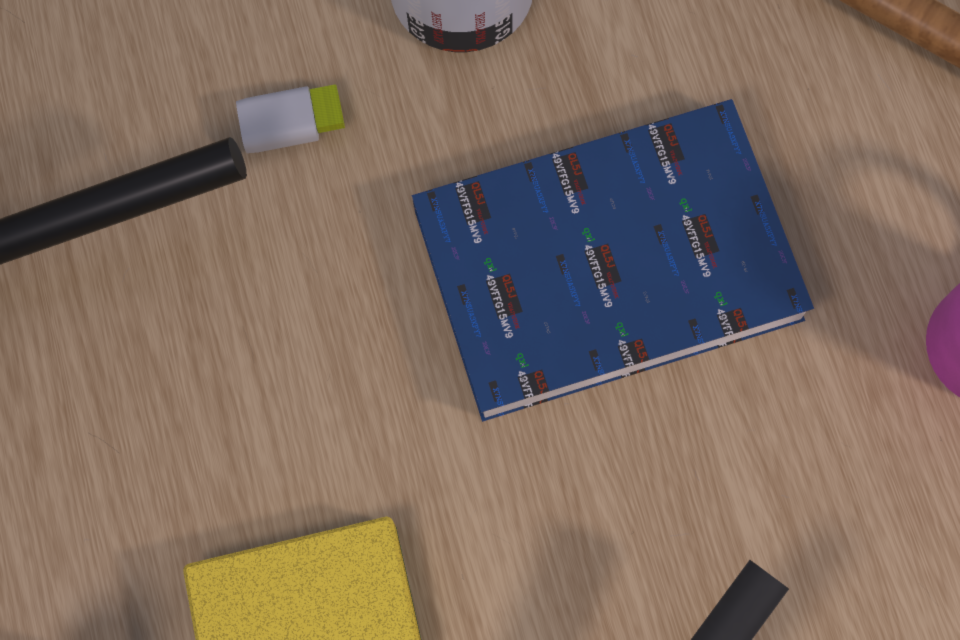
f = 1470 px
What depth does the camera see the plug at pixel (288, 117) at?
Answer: 79.3 cm
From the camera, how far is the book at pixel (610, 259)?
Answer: 76.1 cm
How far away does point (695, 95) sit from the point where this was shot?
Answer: 81.0 cm
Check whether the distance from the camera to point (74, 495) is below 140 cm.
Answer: Yes
